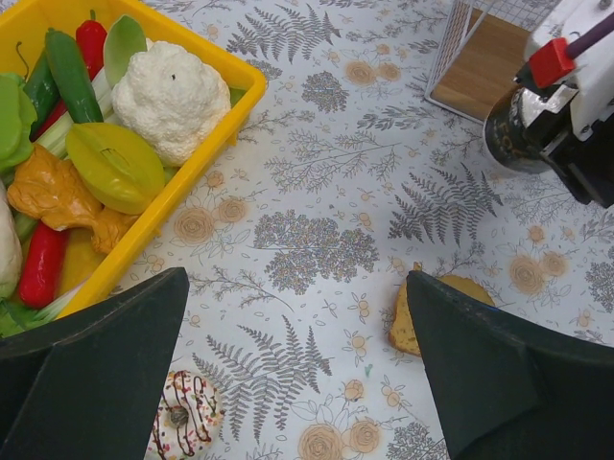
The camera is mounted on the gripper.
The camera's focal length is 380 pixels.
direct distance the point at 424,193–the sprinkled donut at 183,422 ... 335 mm
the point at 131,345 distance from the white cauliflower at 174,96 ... 273 mm
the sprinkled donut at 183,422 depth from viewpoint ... 293 mm
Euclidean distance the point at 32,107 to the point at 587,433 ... 423 mm
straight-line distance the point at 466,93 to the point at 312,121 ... 208 mm
